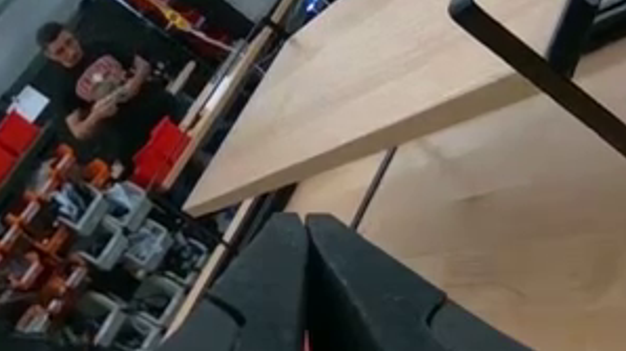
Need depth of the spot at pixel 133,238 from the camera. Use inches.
I'd estimate 88.7 inches.

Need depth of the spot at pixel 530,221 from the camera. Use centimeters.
About 44.5 centimeters from the camera.

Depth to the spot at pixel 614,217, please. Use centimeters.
It's about 38.9 centimeters away.

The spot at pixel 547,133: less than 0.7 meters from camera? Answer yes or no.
yes

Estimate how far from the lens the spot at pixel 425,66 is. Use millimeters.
Estimated at 305 millimeters.

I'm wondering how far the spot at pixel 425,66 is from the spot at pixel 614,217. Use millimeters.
Approximately 156 millimeters.

